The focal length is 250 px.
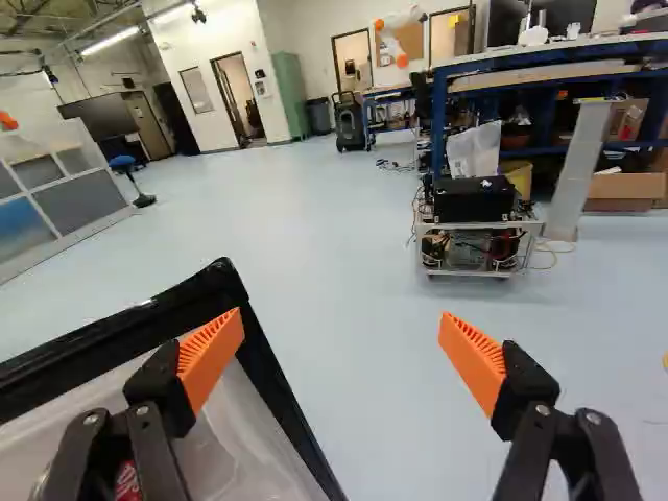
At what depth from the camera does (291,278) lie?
63.64 inches

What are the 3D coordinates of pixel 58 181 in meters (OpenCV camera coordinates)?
(-3.086, -0.861, 2.632)

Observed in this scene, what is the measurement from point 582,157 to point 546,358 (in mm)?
1079

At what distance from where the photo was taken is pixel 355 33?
5.391 m

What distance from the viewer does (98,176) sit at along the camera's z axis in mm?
2988

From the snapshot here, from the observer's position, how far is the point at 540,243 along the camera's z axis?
1493 millimetres

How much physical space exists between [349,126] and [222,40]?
160.17 inches

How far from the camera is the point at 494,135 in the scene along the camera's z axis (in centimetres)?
115.3

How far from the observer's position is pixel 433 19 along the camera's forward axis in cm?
510.4

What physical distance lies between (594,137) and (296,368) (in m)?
1.798

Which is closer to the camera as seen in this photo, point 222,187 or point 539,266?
point 539,266

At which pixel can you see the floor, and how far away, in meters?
(344, 261), 1.670 meters

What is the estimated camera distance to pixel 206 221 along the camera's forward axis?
2.723m

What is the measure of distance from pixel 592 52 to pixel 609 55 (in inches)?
4.65

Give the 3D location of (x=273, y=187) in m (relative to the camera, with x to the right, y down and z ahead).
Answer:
(-0.945, -0.994, 3.413)

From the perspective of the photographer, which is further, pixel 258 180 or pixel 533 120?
pixel 258 180

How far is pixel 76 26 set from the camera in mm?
5198

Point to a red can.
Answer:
(127,481)

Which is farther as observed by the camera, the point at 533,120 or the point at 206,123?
the point at 206,123
